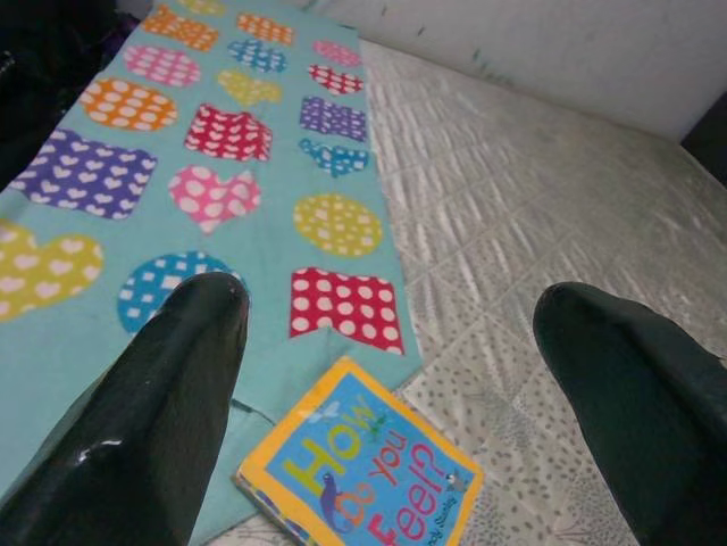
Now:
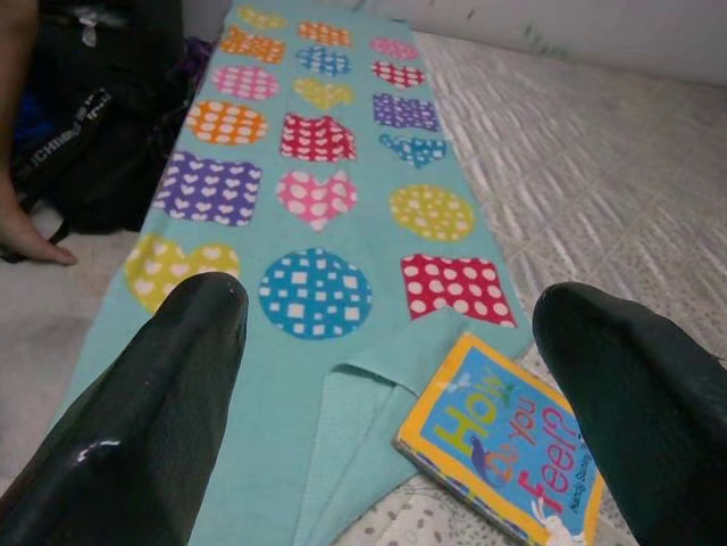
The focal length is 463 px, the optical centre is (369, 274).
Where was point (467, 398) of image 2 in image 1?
[330, 430]
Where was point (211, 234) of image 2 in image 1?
[78, 225]
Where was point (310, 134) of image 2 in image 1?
[224, 129]
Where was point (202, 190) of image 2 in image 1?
[80, 175]
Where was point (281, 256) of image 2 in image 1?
[155, 256]
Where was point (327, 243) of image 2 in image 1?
[213, 247]
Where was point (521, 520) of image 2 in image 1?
out of view
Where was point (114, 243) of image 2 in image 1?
hidden
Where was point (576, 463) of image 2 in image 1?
[438, 507]
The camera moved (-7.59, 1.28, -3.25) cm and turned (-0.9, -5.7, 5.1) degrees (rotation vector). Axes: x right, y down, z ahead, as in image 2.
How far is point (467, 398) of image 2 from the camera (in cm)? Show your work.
Match in image 1: (330, 430)
Lens distortion: small
Corrected for the turn = (330, 430) rotated by (0.9, 5.7, -5.1) degrees = (390, 422)
Shift in x = 390 - 467 = -77 px
Pixels from centre = 390 - 369 = 21 px
Depth = (focal length * move right - pixels from centre * move ahead) / shift = (463 * (-7.59) - 21 * (-3.25)) / (-77) = (-3514.17 - (-68.25)) / (-77) = -3445.92 / (-77) = 44.8 cm
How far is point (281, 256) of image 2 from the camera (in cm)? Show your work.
Match in image 1: (155, 256)
Lens distortion: small
Corrected for the turn = (155, 256) rotated by (0.9, 5.7, -5.1) degrees = (207, 266)
Shift in x = 207 - 281 = -74 px
Pixels from centre = 207 - 369 = -162 px
Depth = (focal length * move right - pixels from centre * move ahead) / shift = (463 * (-7.59) - (-162) * (-3.25)) / (-74) = (-3514.17 - 526.5) / (-74) = -4040.67 / (-74) = 54.6 cm
